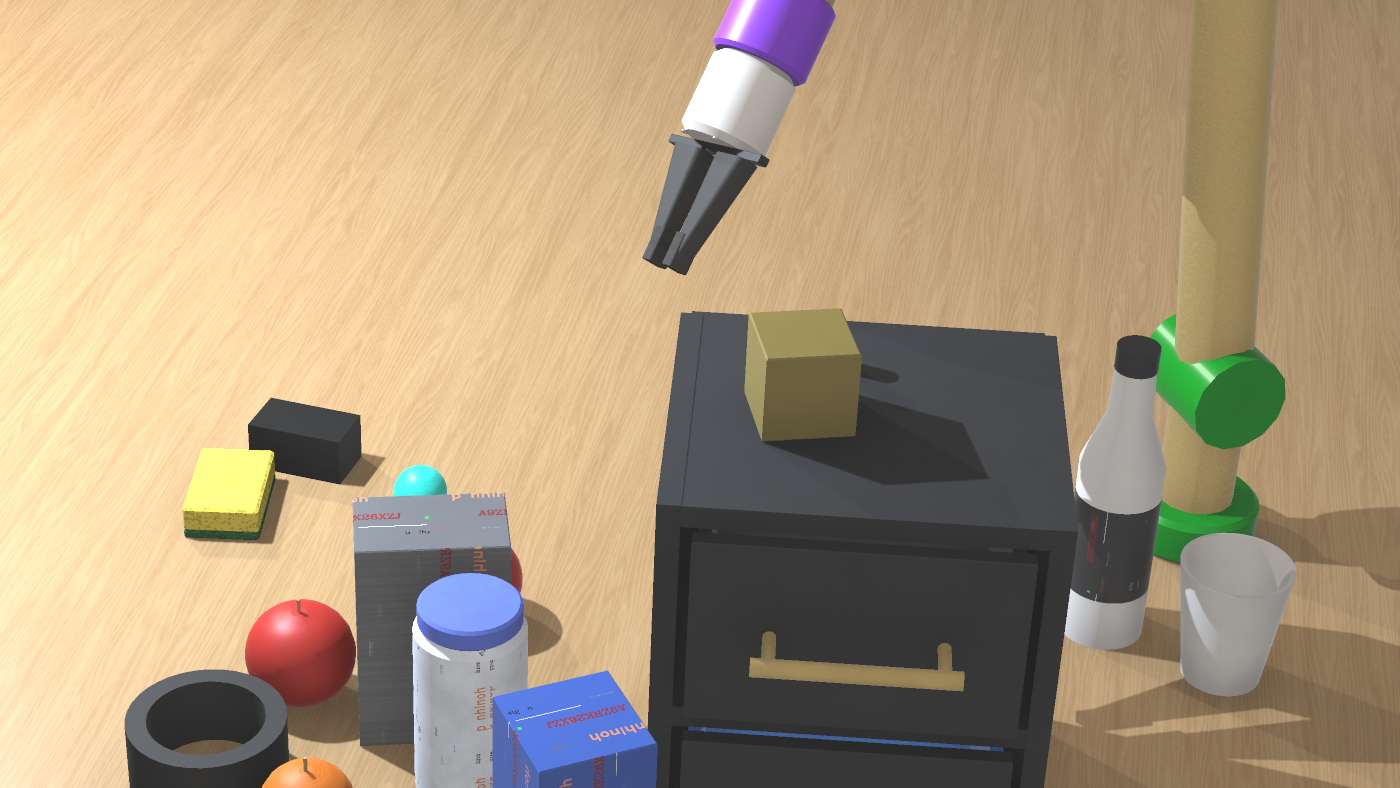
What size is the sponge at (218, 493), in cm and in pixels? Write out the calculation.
Real size ≈ 6.0 cm
Edges: (188, 492), (270, 495)
Size in pixels = √((270 - 188)² + (495 - 492)²) = 82 px
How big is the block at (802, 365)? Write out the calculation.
Real size ≈ 7.6 cm
Edges: (799, 310), (806, 438)
Size in pixels = √((806 - 799)² + (438 - 310)²) = 128 px
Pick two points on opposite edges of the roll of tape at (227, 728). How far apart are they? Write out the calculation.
Real size ≈ 10.2 cm
Edges: (125, 728), (287, 728)
Size in pixels = 287 - 125 = 162 px
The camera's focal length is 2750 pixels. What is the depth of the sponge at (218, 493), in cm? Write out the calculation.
Depth = focal length × real size / size in pixels = 2750 × 6.0 / 82 = 201.2 cm
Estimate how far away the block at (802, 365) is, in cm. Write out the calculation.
Depth = focal length × real size / size in pixels = 2750 × 7.6 / 128 = 163.3 cm
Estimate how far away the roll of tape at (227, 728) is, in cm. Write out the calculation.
Depth = focal length × real size / size in pixels = 2750 × 10.2 / 162 = 173.1 cm
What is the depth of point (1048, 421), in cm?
163.6
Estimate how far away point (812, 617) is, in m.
1.562
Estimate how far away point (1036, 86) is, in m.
2.761
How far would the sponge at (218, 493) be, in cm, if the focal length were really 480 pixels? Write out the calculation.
Depth = focal length × real size / size in pixels = 480 × 6.0 / 82 = 35.1 cm
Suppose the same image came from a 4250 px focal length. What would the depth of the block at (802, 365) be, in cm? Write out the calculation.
Depth = focal length × real size / size in pixels = 4250 × 7.6 / 128 = 252.3 cm
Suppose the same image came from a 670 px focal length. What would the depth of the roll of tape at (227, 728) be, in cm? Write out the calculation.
Depth = focal length × real size / size in pixels = 670 × 10.2 / 162 = 42.2 cm
